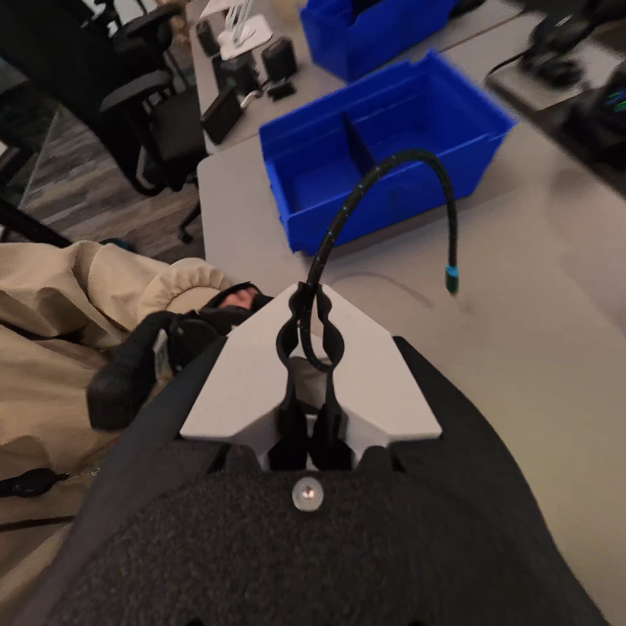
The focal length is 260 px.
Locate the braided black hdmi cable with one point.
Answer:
[359,193]

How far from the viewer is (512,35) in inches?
20.35

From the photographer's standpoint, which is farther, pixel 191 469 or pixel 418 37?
pixel 418 37

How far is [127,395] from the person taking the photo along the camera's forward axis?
0.167 metres

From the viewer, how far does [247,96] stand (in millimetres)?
673

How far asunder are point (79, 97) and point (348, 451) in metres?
1.260

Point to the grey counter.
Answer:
(508, 338)

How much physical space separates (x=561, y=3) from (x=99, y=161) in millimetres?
3016

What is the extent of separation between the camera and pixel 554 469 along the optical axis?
248 millimetres

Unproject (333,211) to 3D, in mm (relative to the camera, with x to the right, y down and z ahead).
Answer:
(26, -130, 336)

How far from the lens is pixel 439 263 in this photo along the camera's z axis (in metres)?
0.362

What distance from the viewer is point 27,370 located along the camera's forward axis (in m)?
0.296

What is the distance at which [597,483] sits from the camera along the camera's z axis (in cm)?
23.8

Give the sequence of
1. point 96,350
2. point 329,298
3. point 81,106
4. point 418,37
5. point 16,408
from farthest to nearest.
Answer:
point 81,106
point 418,37
point 96,350
point 16,408
point 329,298

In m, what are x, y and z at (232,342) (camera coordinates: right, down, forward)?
(-0.028, 0.010, 0.092)

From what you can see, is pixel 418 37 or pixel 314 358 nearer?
pixel 314 358

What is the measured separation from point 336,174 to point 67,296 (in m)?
0.445

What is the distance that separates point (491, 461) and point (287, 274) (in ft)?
1.246

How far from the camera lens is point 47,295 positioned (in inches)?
12.78

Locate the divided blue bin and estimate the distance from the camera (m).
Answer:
[389,210], 0.369 m
